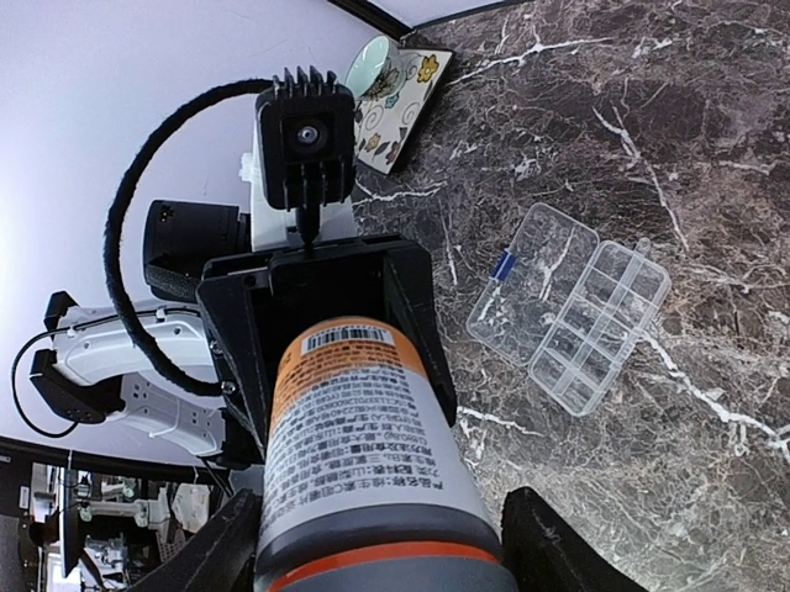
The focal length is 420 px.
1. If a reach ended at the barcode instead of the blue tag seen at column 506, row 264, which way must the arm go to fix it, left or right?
right
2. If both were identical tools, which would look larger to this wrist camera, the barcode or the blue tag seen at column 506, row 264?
the barcode
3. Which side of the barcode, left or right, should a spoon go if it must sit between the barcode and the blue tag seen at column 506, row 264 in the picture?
right
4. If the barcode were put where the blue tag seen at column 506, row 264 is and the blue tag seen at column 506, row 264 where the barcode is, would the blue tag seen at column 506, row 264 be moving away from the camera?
no
